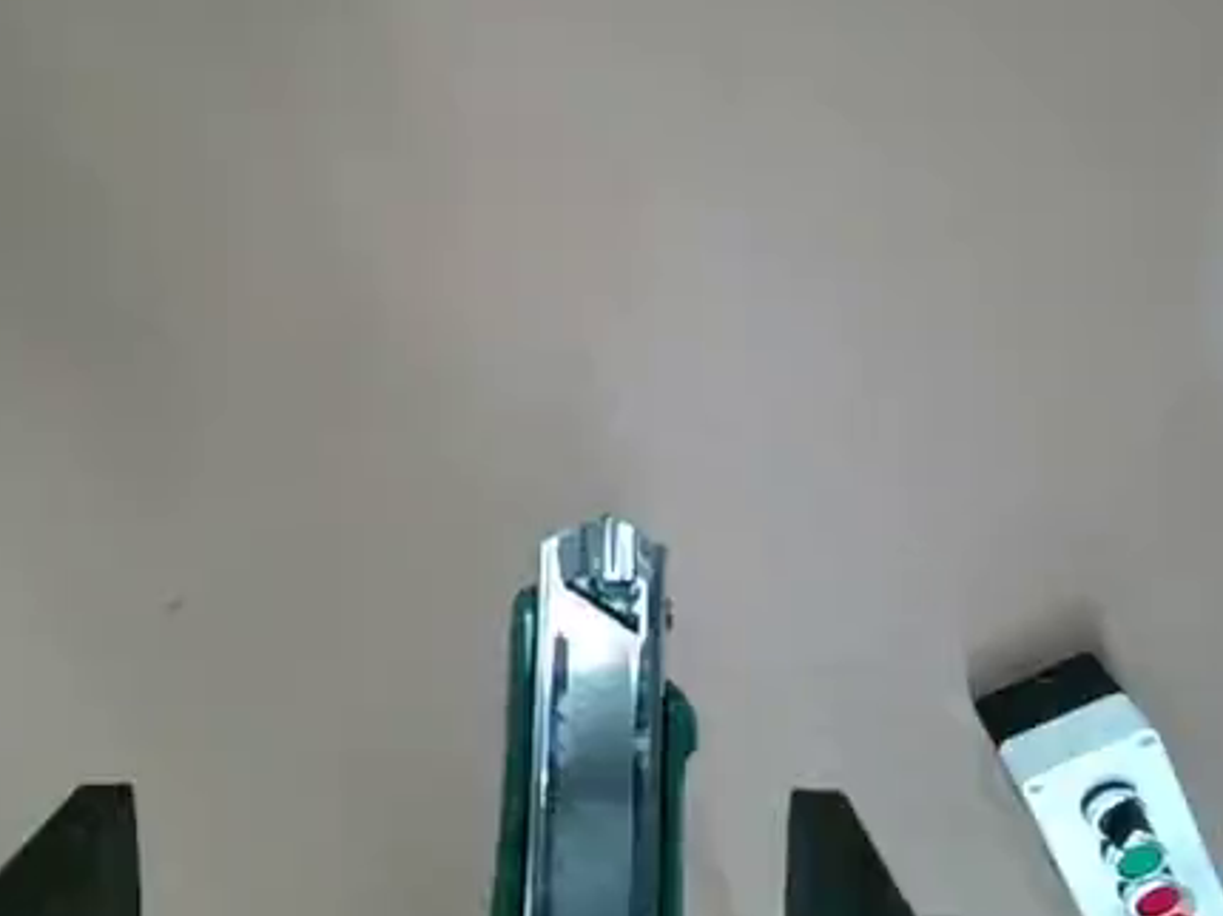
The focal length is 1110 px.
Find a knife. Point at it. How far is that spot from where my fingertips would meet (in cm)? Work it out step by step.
Where the fingertips would meet: pixel (469, 806), depth ~ 15.6 cm
Knife: pixel (595, 772), depth ~ 18.7 cm
Forward = object depth - fingertip depth = 18.7 - 15.6 = 3.1 cm
Right of the fingertips ~ 2.0 cm
Down from the fingertips ~ 0.4 cm
Distance = sqrt(forward**2 + right**2 + down**2) = sqrt(3.1**2 + 2.0**2 + 0.4**2) = 3.7 cm
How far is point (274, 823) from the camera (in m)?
0.620
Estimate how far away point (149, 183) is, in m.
0.473
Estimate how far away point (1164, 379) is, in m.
0.519
